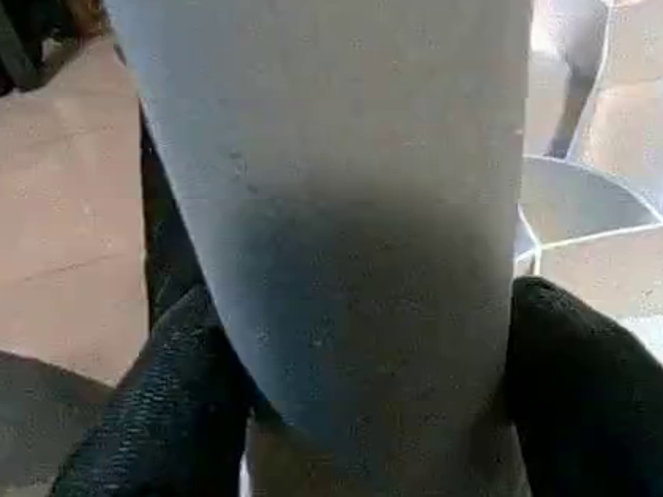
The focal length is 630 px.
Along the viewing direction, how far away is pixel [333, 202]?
2.6 inches
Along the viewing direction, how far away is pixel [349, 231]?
2.7 inches
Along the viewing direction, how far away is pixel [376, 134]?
2.5 inches
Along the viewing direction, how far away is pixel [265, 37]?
2.3 inches
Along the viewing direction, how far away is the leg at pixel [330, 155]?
2.5 inches
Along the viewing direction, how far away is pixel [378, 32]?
2.3 inches
